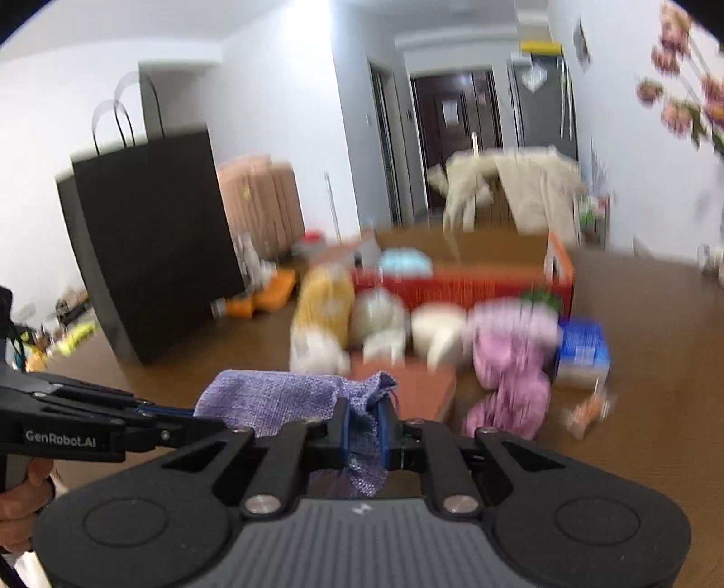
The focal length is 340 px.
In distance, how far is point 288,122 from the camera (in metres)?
2.65

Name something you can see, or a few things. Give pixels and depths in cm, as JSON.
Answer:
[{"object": "black paper bag", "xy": [150, 244], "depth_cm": 40.9}, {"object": "blue tissue pack", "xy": [584, 352], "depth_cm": 26.5}, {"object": "terracotta sponge", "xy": [421, 389], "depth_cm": 25.8}, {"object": "small wrapped snack", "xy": [588, 409], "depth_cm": 22.0}, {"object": "red cardboard box", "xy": [461, 280], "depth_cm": 34.8}]

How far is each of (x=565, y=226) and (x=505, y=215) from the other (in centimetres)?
22.3

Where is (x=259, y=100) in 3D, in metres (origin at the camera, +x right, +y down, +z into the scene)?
(-1.017, -2.204, 2.621)

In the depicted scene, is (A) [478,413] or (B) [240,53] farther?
(B) [240,53]

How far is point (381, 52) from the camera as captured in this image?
2990 mm

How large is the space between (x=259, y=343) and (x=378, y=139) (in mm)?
3410

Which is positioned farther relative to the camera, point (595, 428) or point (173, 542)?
point (595, 428)

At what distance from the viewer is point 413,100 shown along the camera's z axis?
12.956 feet

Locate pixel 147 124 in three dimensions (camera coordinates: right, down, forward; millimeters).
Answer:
(-2923, -2732, 3217)

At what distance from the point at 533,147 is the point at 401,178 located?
1.84m

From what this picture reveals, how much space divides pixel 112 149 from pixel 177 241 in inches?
7.28

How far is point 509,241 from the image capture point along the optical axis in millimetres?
507

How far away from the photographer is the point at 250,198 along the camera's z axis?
2.178 feet

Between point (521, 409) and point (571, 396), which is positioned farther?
point (571, 396)

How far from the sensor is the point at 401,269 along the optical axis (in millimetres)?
493

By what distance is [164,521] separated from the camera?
0.139 ft

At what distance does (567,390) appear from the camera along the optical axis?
0.861ft
